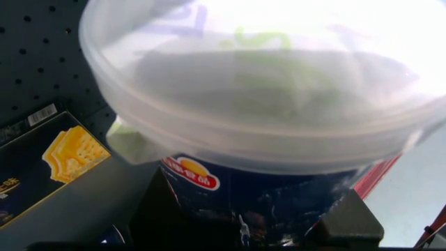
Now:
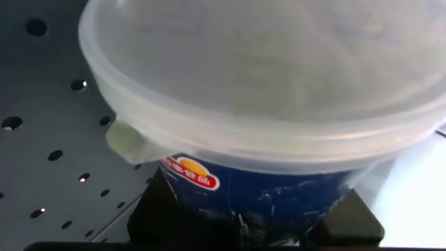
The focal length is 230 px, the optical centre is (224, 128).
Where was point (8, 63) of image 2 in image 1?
out of view
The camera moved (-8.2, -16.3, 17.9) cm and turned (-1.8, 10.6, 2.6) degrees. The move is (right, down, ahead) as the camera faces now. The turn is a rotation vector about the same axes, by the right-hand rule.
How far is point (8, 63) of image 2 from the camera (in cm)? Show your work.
In image 1: out of view, so can't triangulate
Estimated depth ≈ 7.0 cm
